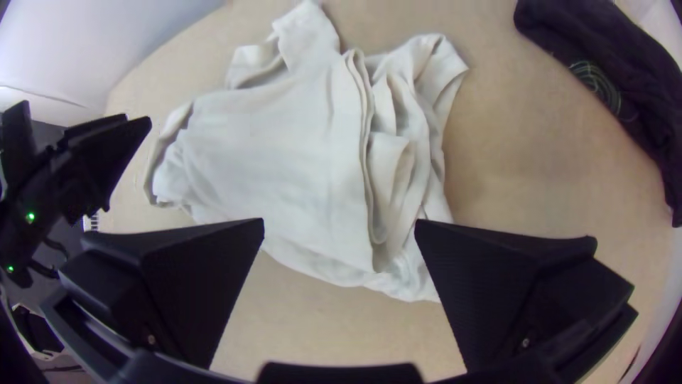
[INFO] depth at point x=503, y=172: 6 inches
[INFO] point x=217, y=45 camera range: 11 inches
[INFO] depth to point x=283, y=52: 8 inches
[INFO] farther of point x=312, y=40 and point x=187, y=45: point x=187, y=45
